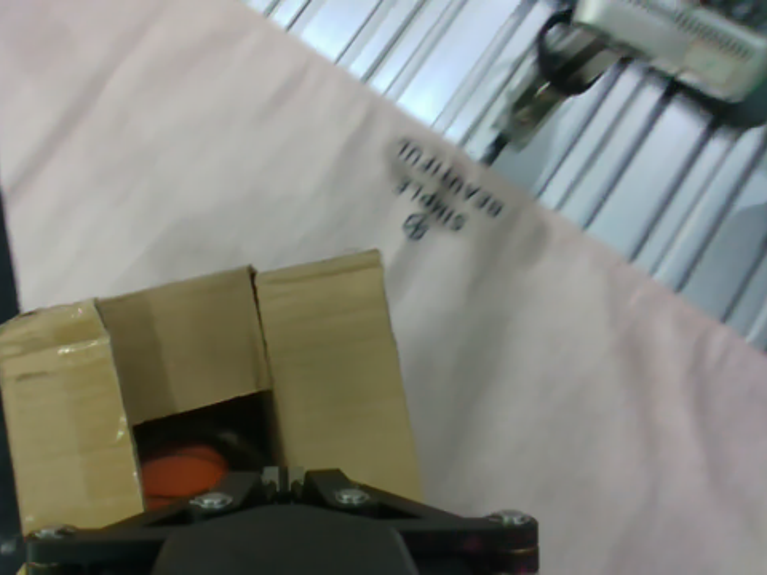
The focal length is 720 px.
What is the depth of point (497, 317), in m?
0.480
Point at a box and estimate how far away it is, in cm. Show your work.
Pixel: (136, 358)
Edges: (7, 426), (398, 375)
Size in pixels = √((398 − 7)² + (426 − 375)²) = 394 px
Real size ≈ 16.3 cm
Depth = focal length × real size / size in pixels = 720 × 16.3 / 394 = 29.8 cm
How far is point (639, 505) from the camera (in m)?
0.478
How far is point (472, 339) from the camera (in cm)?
47.7
